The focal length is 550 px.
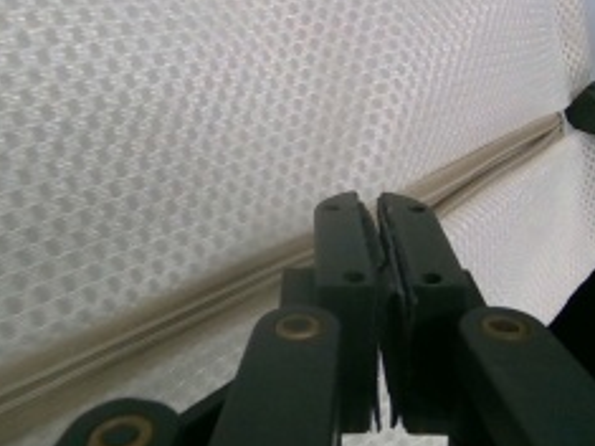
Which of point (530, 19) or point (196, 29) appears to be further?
point (530, 19)

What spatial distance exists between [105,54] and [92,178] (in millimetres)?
25

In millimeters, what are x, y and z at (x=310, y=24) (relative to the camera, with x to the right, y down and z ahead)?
(3, -53, 145)

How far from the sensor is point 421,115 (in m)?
0.176

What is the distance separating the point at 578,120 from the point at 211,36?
21.4cm

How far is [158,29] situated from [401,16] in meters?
0.083

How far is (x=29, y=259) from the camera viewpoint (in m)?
0.102

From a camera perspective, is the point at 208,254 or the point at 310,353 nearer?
the point at 310,353

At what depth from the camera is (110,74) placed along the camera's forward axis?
0.367 feet

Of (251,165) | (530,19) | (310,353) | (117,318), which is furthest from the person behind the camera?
(530,19)

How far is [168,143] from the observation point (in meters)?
0.121

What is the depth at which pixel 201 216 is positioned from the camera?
0.126 meters

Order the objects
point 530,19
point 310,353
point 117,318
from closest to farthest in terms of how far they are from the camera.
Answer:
point 310,353 < point 117,318 < point 530,19

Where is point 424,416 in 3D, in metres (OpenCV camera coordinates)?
(0.018, 0.028, 0.079)

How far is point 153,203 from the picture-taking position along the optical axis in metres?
0.119

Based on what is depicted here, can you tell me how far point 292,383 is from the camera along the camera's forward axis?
61mm

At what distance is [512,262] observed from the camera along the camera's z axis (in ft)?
0.702

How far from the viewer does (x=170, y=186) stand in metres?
0.121

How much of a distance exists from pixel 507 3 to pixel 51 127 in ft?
0.609

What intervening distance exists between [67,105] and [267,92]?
0.049 meters

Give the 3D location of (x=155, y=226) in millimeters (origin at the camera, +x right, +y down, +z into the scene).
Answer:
(-30, 1, 119)

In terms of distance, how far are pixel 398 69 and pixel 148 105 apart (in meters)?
0.083
